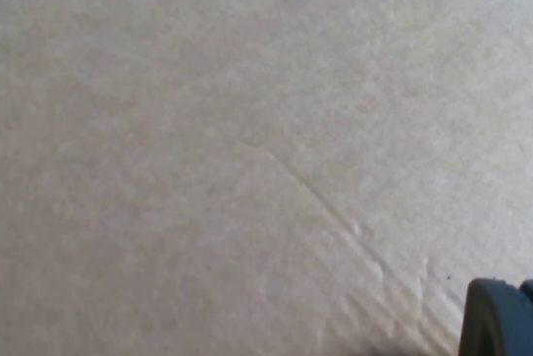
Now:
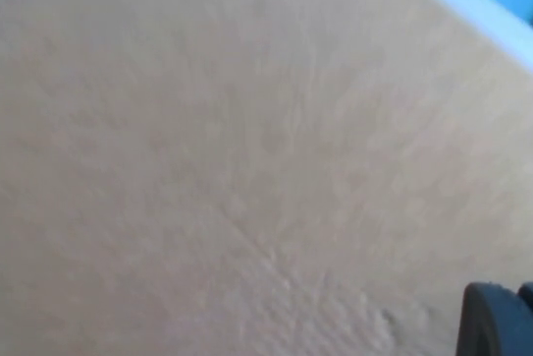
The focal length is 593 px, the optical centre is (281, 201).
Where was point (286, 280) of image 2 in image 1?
[375, 264]
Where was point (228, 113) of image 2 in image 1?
[290, 26]
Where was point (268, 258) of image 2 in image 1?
[350, 230]
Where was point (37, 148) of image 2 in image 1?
[23, 54]
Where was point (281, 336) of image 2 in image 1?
[373, 346]
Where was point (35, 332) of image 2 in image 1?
[14, 330]
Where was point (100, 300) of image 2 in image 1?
[114, 283]
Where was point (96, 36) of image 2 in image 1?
out of view
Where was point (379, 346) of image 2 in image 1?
out of view
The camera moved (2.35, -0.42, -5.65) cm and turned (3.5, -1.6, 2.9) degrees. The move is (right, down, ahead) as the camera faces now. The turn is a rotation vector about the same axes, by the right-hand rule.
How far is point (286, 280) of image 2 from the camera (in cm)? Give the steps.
Match in image 1: (375, 264)
Lens distortion: small
With the camera's turn undone = (375, 264) rotated by (-3.5, 1.6, -2.9) degrees = (397, 296)
Shift in x = 397 - 286 = 111 px
Pixels from centre = 397 - 281 = 116 px
Depth = (focal length * move right - pixels from centre * move ahead) / shift = (593 * 2.35 - 116 * (-5.65)) / 111 = (1393.55 - (-655.4)) / 111 = 2048.95 / 111 = 18.5 cm
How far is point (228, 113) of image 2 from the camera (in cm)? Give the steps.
Match in image 1: (290, 26)
Lens distortion: small
With the camera's turn undone = (290, 26) rotated by (-3.5, 1.6, -2.9) degrees = (298, 64)
Shift in x = 298 - 228 = 70 px
Pixels from centre = 298 - 281 = 17 px
Depth = (focal length * move right - pixels from centre * move ahead) / shift = (593 * 2.35 - 17 * (-5.65)) / 70 = (1393.55 - (-96.05)) / 70 = 1489.6 / 70 = 21.3 cm
